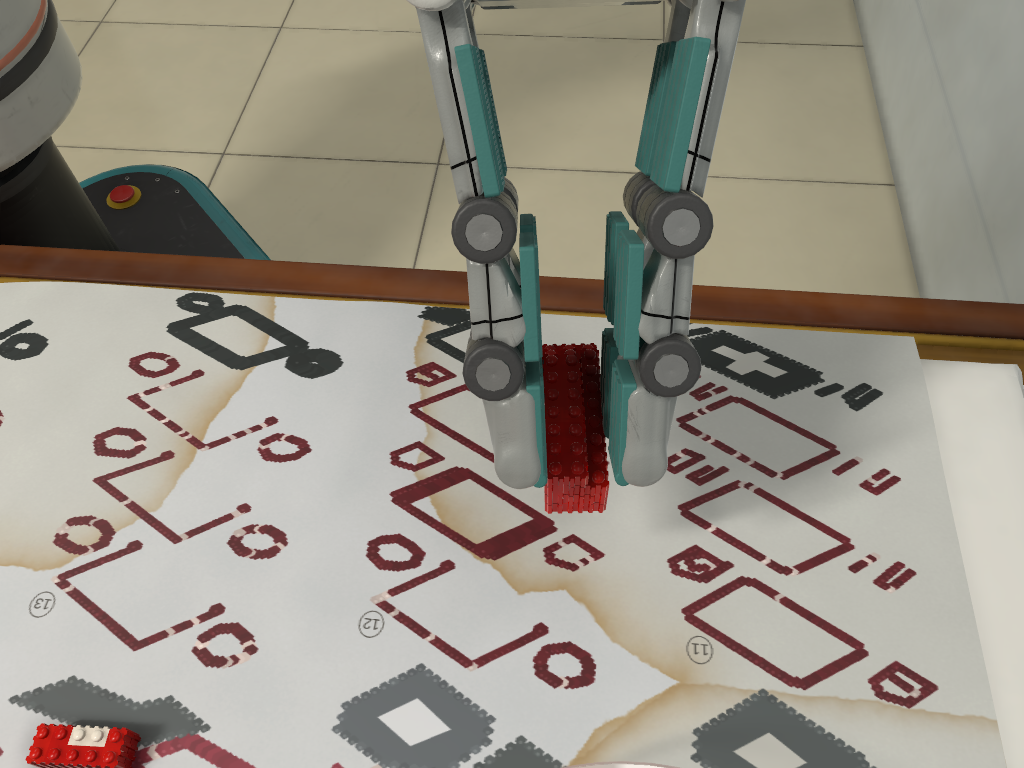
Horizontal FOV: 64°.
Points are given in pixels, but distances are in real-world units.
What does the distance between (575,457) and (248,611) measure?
14.5cm

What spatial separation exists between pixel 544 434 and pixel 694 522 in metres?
0.125

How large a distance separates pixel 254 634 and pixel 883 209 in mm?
1351

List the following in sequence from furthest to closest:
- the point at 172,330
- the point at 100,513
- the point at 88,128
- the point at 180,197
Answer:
the point at 88,128 → the point at 180,197 → the point at 172,330 → the point at 100,513

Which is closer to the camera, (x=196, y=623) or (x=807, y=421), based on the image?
(x=196, y=623)

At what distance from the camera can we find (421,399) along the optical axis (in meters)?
0.341

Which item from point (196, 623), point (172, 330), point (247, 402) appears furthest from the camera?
point (172, 330)

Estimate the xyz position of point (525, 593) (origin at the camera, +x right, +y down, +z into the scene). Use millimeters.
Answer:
(5, 75, 293)

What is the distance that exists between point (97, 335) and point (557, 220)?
3.537ft

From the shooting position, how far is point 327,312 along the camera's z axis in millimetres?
370

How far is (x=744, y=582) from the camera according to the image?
0.292 metres

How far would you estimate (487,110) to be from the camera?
0.579 feet

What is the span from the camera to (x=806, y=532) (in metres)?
0.302

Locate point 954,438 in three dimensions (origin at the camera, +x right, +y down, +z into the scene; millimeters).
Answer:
(176, 22, 323)

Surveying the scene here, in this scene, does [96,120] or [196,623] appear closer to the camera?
[196,623]

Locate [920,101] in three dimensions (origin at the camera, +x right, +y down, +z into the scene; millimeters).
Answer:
(658, -455, 1311)

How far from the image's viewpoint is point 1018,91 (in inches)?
39.50

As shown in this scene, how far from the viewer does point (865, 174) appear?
55.80 inches

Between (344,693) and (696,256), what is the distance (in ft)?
3.773

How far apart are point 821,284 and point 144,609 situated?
1190mm

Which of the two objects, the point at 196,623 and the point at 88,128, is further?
the point at 88,128

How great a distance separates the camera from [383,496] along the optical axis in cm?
31.6

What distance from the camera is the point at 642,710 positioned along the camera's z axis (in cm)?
26.9
